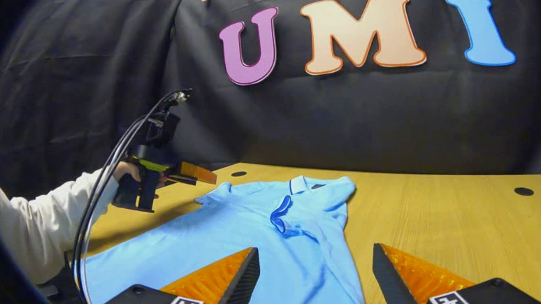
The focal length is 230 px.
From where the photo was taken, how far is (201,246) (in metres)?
0.33

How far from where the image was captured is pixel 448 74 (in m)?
0.41

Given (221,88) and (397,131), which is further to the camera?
(221,88)

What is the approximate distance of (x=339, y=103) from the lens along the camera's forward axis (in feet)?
2.04

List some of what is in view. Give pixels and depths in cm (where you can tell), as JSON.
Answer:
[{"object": "black cloth wall", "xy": [357, 119], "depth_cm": 60.3}, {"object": "shirt", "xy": [288, 265], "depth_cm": 26.6}, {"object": "folded sleeve", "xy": [284, 216]}, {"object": "white sleeve", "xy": [43, 216]}]

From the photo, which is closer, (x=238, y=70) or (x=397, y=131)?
(x=397, y=131)

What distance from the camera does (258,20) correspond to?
67.6 cm

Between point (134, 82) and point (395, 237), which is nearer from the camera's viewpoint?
point (395, 237)

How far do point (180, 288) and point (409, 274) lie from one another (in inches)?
4.71

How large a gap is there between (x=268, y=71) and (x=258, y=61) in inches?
2.31

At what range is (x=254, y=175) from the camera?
753mm

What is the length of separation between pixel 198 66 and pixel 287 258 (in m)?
0.90

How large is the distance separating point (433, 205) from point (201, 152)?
0.92 metres

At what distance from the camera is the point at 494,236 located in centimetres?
18.3

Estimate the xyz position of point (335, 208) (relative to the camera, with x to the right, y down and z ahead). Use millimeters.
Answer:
(126, 128, 414)

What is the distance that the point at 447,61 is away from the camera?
403 mm

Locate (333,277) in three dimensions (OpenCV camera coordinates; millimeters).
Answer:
(69, 177, 229)

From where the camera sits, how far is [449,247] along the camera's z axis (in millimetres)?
212
